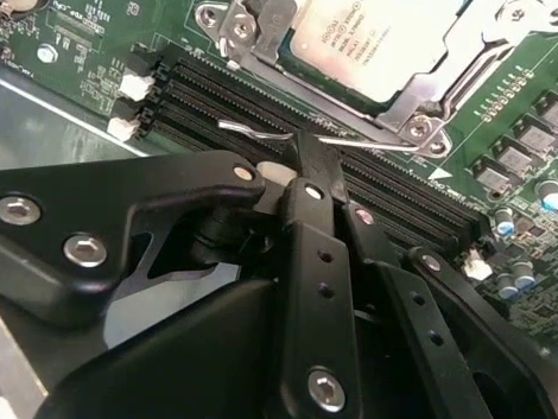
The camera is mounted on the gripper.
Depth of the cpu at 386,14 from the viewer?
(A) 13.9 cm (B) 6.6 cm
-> A
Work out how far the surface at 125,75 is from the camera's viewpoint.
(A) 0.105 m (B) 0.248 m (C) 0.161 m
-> C
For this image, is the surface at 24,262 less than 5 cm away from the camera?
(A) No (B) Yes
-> A
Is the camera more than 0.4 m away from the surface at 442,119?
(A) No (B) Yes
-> A
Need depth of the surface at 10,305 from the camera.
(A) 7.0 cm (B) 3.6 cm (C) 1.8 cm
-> A
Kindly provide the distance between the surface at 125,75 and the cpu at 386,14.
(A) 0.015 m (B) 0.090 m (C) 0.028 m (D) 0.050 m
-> B
